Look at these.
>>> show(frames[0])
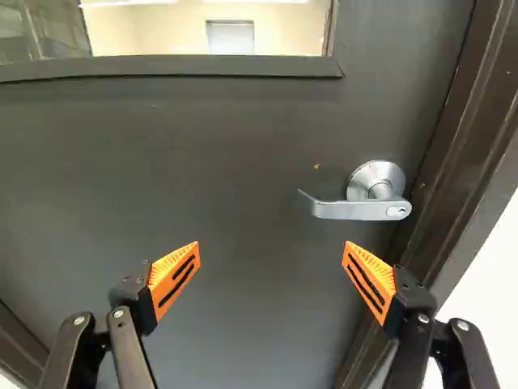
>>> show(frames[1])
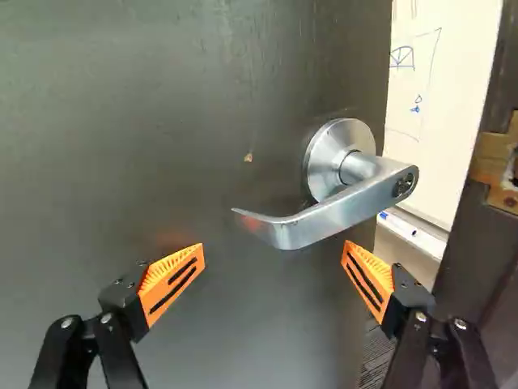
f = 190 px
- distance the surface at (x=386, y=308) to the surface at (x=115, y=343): 144 mm
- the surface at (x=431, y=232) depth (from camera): 530 mm
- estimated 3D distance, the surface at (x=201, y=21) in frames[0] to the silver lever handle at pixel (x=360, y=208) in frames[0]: 302 mm
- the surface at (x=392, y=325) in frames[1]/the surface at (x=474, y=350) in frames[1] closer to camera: the surface at (x=474, y=350) in frames[1]
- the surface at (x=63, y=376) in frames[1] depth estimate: 73 mm
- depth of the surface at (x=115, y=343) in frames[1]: 85 mm
